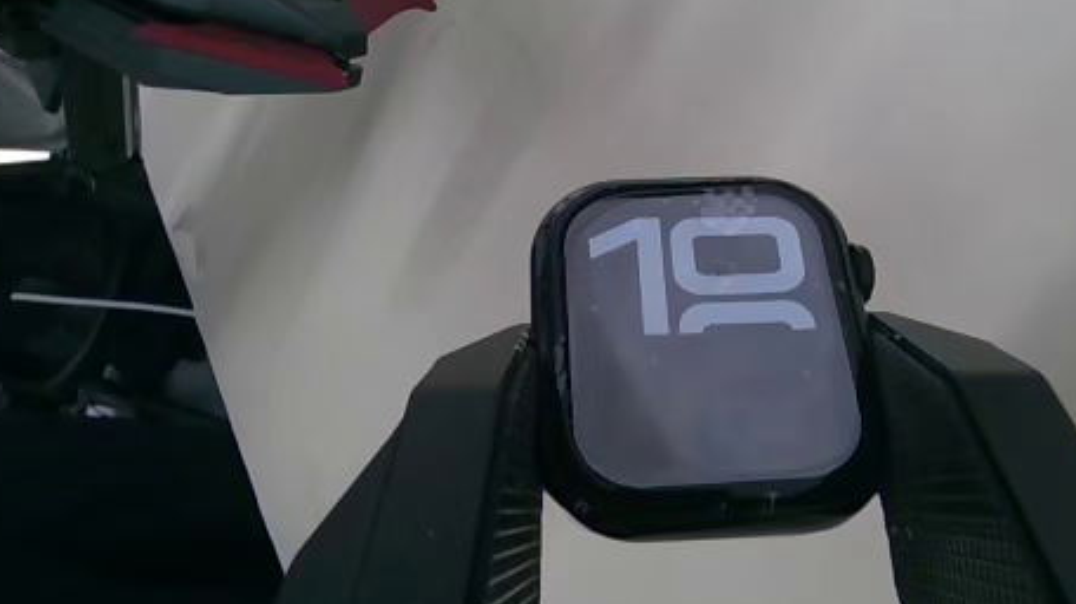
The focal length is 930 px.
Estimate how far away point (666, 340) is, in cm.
9.3
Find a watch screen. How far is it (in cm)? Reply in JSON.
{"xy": [709, 355], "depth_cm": 9.2}
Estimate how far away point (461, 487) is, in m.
0.068
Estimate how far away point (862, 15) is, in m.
0.156
